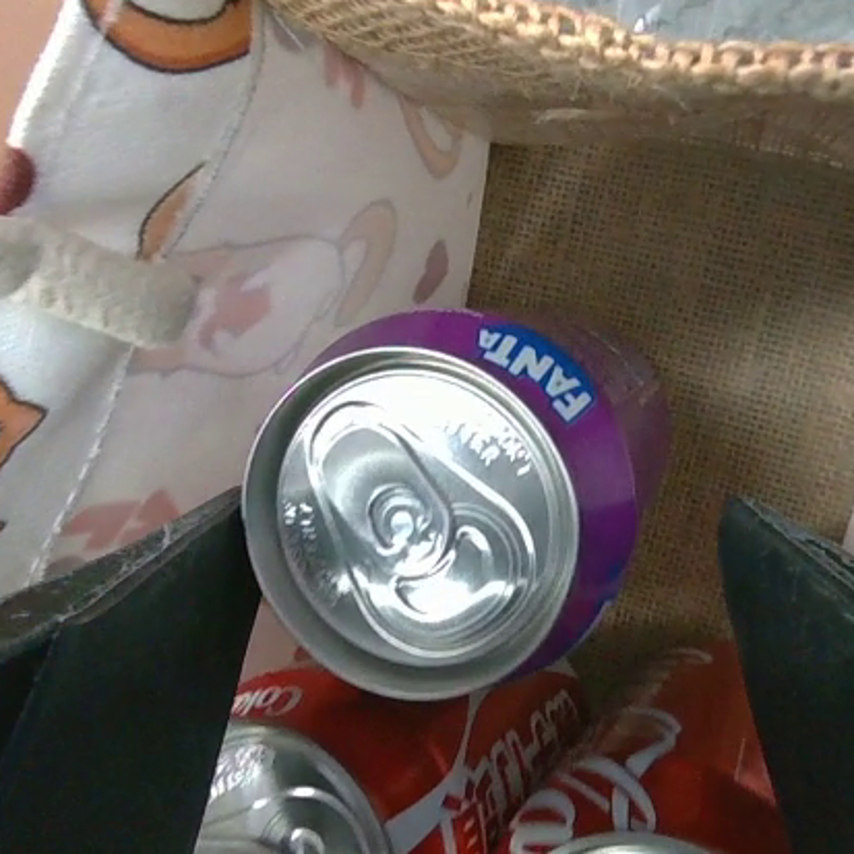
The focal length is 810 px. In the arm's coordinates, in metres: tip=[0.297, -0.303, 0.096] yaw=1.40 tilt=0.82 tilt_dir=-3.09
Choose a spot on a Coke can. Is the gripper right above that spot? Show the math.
Coke can: pixel (352, 795)
Going straight down, the gripper lands at: (507, 514)
Error right in the image ≈ -0.018 m
Error up in the image ≈ -0.041 m
Image right, in the arm's axes = (cos(yaw), sin(yaw)) = (cos(1.40), sin(1.40)) = (0.170, 0.985)
Image up, in the arm's axes = (-sin(yaw), cos(yaw)) = (-0.985, 0.170)
Move = error right · image right + error up · image up = -0.018 · (0.170, 0.985) + (-0.041) · (-0.985, 0.170) = (0.037, -0.025) m
Target = tip + move = (0.297, -0.303) + (0.037, -0.025) = (0.334, -0.328) m
Length of the move = √(0.037² + (-0.025)²) = 0.045 m
Lined up (within 0.02 m)? 0.045 ≥ 0.02, so no
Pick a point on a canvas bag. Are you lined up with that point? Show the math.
Canvas bag: pixel (743, 205)
Going straight down, the gripper lands at: (507, 514)
Error right in the image ≈ 0.044 m
Error up in the image ≈ 0.067 m
Image right, in the arm's axes = (cos(yaw), sin(yaw)) = (cos(1.40), sin(1.40)) = (0.170, 0.985)
Image up, in the arm's axes = (-sin(yaw), cos(yaw)) = (-0.985, 0.170)
Move = error right · image right + error up · image up = 0.044 · (0.170, 0.985) + 0.067 · (-0.985, 0.170) = (-0.059, 0.055) m
Target = tip + move = (0.297, -0.303) + (-0.059, 0.055) = (0.238, -0.248) m
Length of the move = √((-0.059)² + 0.055²) = 0.081 m
Lined up (within 0.02 m)? 0.081 ≥ 0.02, so no
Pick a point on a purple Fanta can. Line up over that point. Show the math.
Purple Fanta can: pixel (453, 478)
Going straight down, the gripper lands at: (507, 514)
Error right in the image ≈ 0.000 m
Error up in the image ≈ 0.011 m
Image right, in the arm's axes = (cos(yaw), sin(yaw)) = (cos(1.40), sin(1.40)) = (0.170, 0.985)
Image up, in the arm's axes = (-sin(yaw), cos(yaw)) = (-0.985, 0.170)
Move = error right · image right + error up · image up = 0.000 · (0.170, 0.985) + 0.011 · (-0.985, 0.170) = (-0.011, 0.002) m
Target = tip + move = (0.297, -0.303) + (-0.011, 0.002) = (0.286, -0.301) m
Length of the move = √((-0.011)² + 0.002²) = 0.011 m
Lined up before the move (within 0.02 m)? 0.011 < 0.02, so yes
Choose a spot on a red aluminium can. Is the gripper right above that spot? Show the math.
Red aluminium can: pixel (671, 768)
Going straight down, the gripper lands at: (507, 514)
Error right in the image ≈ 0.031 m
Error up in the image ≈ -0.039 m
Image right, in the arm's axes = (cos(yaw), sin(yaw)) = (cos(1.40), sin(1.40)) = (0.170, 0.985)
Image up, in the arm's axes = (-sin(yaw), cos(yaw)) = (-0.985, 0.170)
Move = error right · image right + error up · image up = 0.031 · (0.170, 0.985) + (-0.039) · (-0.985, 0.170) = (0.044, 0.024) m
Target = tip + move = (0.297, -0.303) + (0.044, 0.024) = (0.341, -0.279) m
Length of the move = √(0.044² + 0.024²) = 0.050 m
Lined up (within 0.02 m)? 0.050 ≥ 0.02, so no
